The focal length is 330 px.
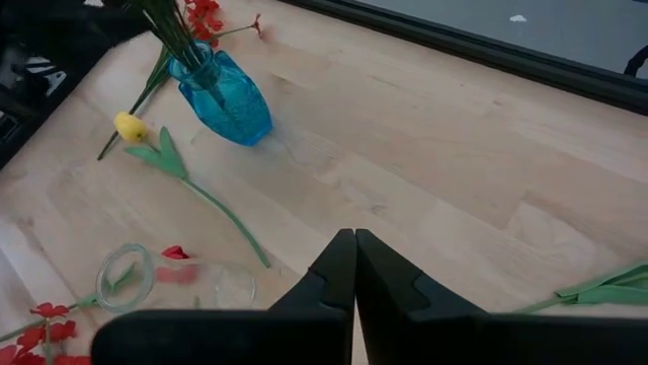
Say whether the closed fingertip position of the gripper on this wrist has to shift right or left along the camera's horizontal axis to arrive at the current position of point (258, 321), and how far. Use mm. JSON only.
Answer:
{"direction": "left", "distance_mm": 18}

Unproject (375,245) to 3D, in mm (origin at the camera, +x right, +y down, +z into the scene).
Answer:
(14, 17, 90)

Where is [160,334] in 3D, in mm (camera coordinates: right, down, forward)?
(-18, 16, 35)

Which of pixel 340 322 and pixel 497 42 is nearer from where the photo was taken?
pixel 340 322

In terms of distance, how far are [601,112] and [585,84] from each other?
30 millimetres

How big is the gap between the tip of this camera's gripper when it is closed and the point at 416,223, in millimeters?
227

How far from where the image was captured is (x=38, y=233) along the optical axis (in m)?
0.462

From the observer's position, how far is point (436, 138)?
0.346 meters

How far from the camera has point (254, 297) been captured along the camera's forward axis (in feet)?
1.112

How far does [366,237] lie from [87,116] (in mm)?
603

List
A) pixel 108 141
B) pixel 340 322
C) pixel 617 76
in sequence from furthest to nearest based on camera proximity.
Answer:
1. pixel 108 141
2. pixel 617 76
3. pixel 340 322

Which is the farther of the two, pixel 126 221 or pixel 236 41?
pixel 236 41

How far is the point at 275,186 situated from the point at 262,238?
0.062m

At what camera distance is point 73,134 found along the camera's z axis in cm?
52.2

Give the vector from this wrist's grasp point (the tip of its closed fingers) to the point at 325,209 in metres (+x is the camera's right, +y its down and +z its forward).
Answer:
(-0.010, 0.008, 0.244)

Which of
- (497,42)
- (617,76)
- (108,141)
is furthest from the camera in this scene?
(108,141)

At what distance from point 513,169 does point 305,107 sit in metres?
0.241

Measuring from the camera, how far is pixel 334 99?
1.315 ft

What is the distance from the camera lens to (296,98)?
1.372 ft

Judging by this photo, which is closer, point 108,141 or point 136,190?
point 136,190

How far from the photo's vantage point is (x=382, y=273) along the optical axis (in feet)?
0.241

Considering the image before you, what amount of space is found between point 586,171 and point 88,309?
0.557 metres

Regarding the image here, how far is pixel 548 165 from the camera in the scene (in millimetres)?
306

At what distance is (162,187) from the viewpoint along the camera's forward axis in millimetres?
429

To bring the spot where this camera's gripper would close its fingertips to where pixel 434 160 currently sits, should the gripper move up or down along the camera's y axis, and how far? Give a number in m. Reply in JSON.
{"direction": "up", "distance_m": 0.044}

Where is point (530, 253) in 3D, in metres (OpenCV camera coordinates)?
(0.179, 0.060, 0.285)

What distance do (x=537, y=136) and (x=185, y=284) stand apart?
401mm
